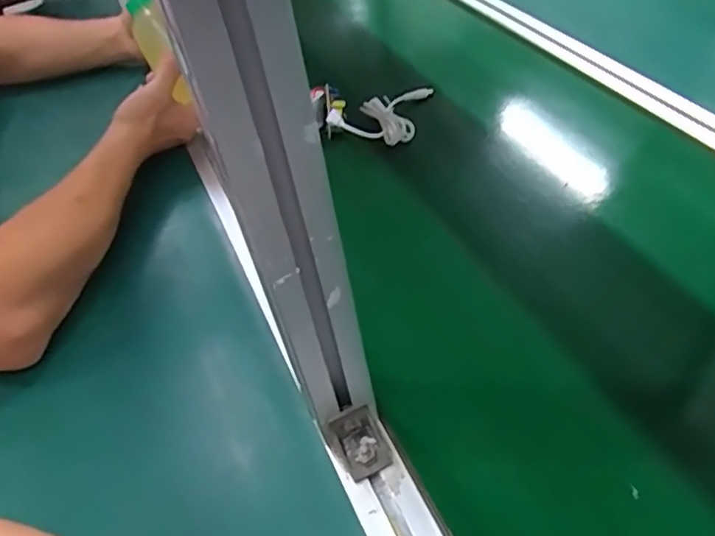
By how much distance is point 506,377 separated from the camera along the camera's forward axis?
0.416 m

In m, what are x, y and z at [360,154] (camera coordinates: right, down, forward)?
(0.003, -0.124, 0.642)

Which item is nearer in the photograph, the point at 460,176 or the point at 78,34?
the point at 460,176

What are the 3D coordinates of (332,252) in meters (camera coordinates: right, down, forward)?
(-0.012, -0.008, 0.289)

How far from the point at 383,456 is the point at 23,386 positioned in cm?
30.9

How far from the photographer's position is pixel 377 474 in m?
0.379

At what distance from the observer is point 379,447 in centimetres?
38.7

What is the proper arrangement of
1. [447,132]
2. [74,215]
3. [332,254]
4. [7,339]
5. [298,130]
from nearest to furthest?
[298,130], [332,254], [7,339], [74,215], [447,132]

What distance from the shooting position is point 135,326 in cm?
51.2

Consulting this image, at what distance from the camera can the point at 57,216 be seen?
498 mm

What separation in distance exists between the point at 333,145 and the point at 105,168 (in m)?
0.237

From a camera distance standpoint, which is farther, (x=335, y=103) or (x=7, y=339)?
(x=335, y=103)

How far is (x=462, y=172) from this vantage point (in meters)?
0.673

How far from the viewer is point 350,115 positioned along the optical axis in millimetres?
749

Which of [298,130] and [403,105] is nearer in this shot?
[298,130]

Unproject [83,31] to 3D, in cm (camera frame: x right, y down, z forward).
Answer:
(-39.3, -34.0, 84.6)

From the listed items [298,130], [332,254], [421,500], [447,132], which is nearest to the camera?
[298,130]

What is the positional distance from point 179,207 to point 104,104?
0.283m

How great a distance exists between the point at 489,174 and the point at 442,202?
6.1 cm

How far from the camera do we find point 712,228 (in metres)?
0.577

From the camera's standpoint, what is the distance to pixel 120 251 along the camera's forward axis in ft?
1.856

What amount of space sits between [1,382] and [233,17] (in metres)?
0.414

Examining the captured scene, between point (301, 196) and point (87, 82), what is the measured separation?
71.4cm
